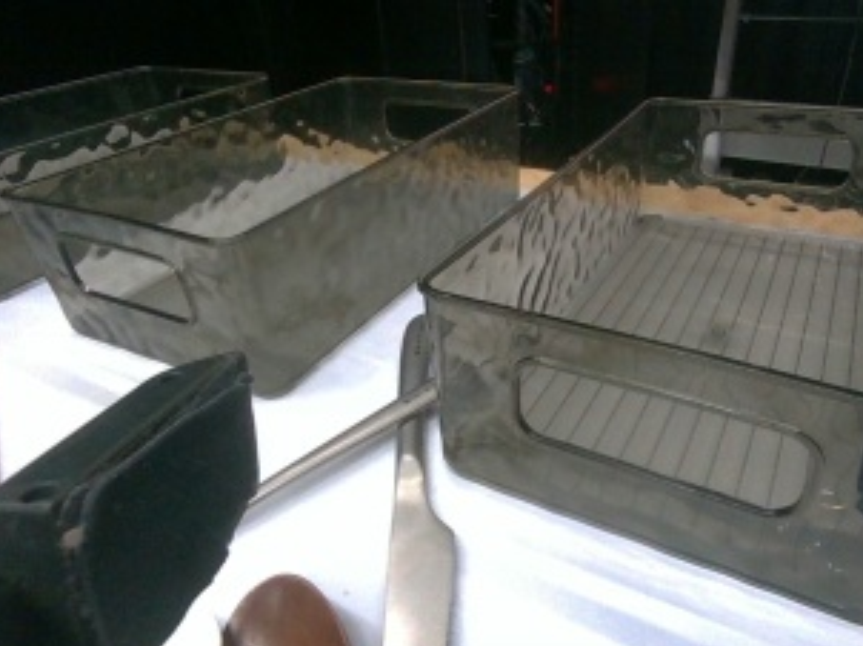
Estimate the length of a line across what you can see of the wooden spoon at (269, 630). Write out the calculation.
Real span ≈ 3.1 cm
Edge pixels: (224, 630), (341, 630)
Apparent span = 341 - 224 = 117 px
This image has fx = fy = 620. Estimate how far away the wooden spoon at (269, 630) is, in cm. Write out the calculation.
Depth = focal length · real span / apparent span = 620 · 3.1 / 117 = 16.4 cm
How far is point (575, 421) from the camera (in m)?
0.247
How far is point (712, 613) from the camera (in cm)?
17.9
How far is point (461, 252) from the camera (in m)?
0.211
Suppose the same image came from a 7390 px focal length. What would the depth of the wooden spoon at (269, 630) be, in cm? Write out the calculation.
Depth = focal length · real span / apparent span = 7390 · 3.1 / 117 = 195.8 cm
